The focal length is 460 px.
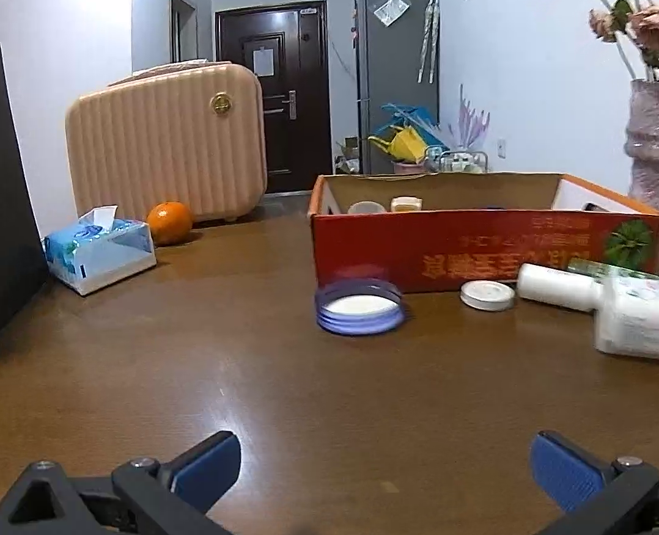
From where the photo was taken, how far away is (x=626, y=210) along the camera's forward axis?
403 millimetres

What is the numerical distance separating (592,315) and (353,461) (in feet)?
0.768

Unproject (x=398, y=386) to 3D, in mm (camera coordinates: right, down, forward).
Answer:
(39, 68, 255)

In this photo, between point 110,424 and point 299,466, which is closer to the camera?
point 299,466

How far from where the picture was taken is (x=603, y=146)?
3.761 feet

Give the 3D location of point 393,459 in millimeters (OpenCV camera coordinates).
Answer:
(29, 89, 198)

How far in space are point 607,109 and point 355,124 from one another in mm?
3726

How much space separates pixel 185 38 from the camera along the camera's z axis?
3.705 m

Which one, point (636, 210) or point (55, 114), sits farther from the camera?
point (55, 114)

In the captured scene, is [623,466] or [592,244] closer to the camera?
[623,466]

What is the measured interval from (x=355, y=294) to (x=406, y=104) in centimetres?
297.6

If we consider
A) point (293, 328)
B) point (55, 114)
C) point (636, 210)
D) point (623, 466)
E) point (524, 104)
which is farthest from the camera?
point (55, 114)

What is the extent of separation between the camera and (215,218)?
668 millimetres

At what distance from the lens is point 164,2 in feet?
9.562

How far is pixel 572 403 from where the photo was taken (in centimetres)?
21.9

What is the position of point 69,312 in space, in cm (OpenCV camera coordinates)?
(-26.3, 3.7, 40.5)

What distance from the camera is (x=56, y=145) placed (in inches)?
101.39

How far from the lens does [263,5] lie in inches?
167.90

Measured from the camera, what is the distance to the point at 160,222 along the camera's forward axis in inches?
22.71

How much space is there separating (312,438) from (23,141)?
3.292 metres

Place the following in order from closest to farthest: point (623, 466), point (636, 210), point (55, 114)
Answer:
point (623, 466) → point (636, 210) → point (55, 114)

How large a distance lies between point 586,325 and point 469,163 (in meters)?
1.904

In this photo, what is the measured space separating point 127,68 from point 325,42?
2.558 meters
